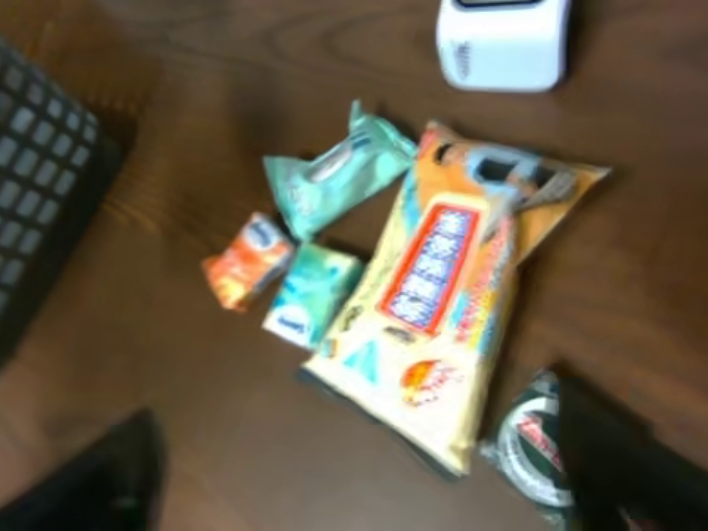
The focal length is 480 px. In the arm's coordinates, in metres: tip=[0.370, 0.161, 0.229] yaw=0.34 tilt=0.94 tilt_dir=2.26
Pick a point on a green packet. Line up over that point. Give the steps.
Green packet: at (534, 441)
Where the gripper would land: (500, 470)
Gap right in the picture ≈ 0.022 m
Gap up in the picture ≈ 0.014 m
Picture right, in the arm's axes = (cos(yaw), sin(yaw)) = (cos(0.34), sin(0.34)) = (0.943, 0.333)
Picture up, in the arm's axes = (-sin(yaw), cos(yaw)) = (-0.333, 0.943)
Move = gap right * picture right + gap up * picture up = 0.022 * (0.943, 0.333) + 0.014 * (-0.333, 0.943) = (0.016, 0.021) m
Target = tip + move = (0.370, 0.161) + (0.016, 0.021) = (0.386, 0.182) m
Length of the move = sqrt(0.016^2 + 0.021^2) = 0.026 m
Lined up already (within 0.02 m)? 0.026 >= 0.02, so no
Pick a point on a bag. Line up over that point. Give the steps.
Bag: at (449, 295)
Where the gripper would land: (500, 470)
Gap right in the picture ≈ -0.013 m
Gap up in the picture ≈ 0.098 m
Picture right, in the arm's axes = (cos(yaw), sin(yaw)) = (cos(0.34), sin(0.34)) = (0.943, 0.333)
Picture up, in the arm's axes = (-sin(yaw), cos(yaw)) = (-0.333, 0.943)
Move = gap right * picture right + gap up * picture up = -0.013 * (0.943, 0.333) + 0.098 * (-0.333, 0.943) = (-0.045, 0.088) m
Target = tip + move = (0.370, 0.161) + (-0.045, 0.088) = (0.325, 0.249) m
Length of the move = sqrt((-0.045)^2 + 0.088^2) = 0.099 m
Lined up already (within 0.02 m)? 0.099 >= 0.02, so no
